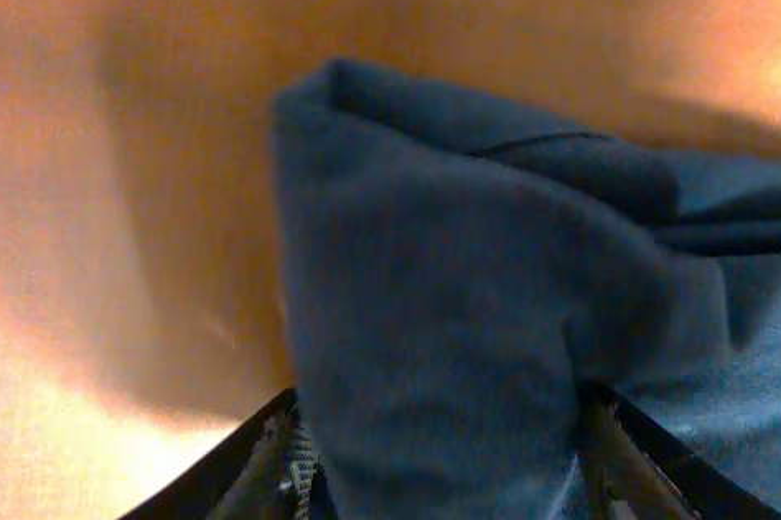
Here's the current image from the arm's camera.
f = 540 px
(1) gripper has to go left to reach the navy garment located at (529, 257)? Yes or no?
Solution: no
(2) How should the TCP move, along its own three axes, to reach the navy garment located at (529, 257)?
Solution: 1.5 cm to the right; 2.8 cm up; 0.7 cm forward
